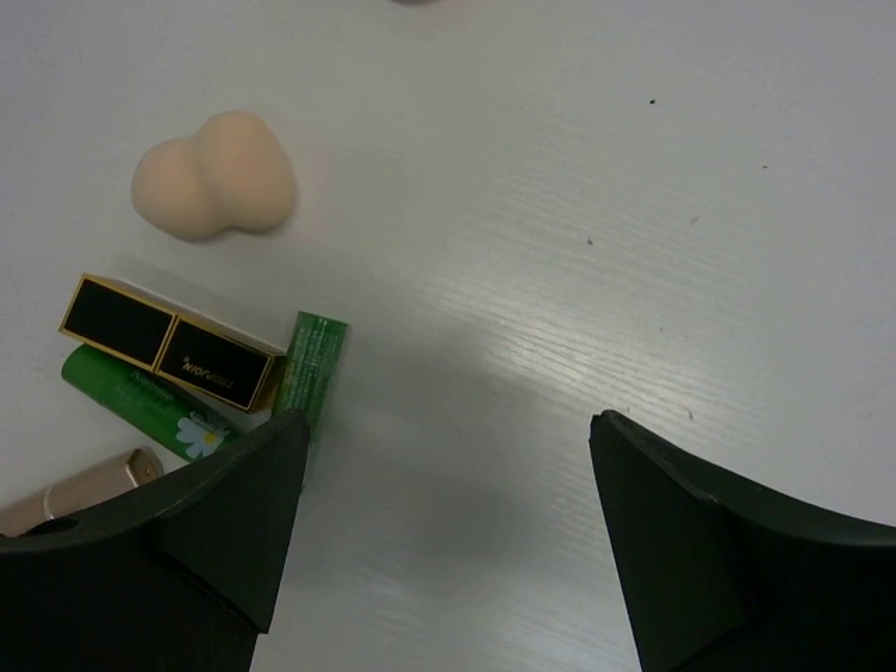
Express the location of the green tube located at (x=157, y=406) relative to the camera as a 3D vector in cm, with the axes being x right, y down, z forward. (-10.6, 2.3, 19.3)
